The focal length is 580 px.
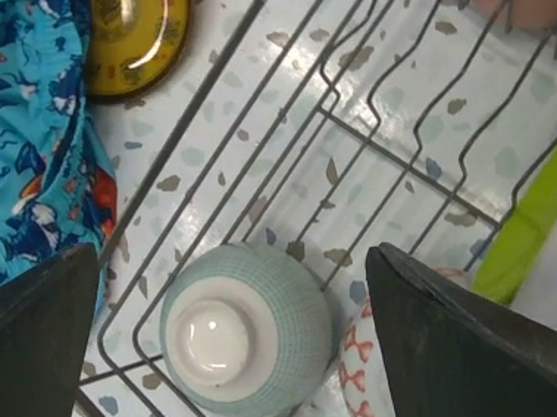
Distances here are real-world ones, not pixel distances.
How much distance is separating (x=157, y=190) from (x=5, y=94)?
0.502 feet

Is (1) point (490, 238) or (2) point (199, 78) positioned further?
(2) point (199, 78)

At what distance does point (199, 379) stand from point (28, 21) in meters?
0.303

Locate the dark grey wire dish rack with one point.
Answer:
[341, 72]

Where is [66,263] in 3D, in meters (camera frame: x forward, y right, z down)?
(0.122, -0.046, 0.012)

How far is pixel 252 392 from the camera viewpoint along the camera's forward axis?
1.082ft

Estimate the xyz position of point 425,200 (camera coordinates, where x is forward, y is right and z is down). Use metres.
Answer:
(0.374, 0.092, -0.005)

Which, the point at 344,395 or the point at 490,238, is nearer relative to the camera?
the point at 344,395

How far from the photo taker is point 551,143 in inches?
13.83

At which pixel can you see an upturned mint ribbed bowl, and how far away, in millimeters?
(246, 329), 319 millimeters

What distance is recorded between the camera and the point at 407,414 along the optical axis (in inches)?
4.63

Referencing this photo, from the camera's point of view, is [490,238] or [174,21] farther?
[174,21]

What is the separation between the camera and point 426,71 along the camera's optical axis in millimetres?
379

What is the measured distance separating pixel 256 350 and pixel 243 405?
3.9cm

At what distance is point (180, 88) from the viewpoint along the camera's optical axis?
0.438 metres

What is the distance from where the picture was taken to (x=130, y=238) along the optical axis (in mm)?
443

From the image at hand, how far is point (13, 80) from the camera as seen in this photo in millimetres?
452

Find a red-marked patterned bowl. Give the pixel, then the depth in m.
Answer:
(363, 373), 0.312 m

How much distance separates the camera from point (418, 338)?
0.110 m

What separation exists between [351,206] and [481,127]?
0.309ft
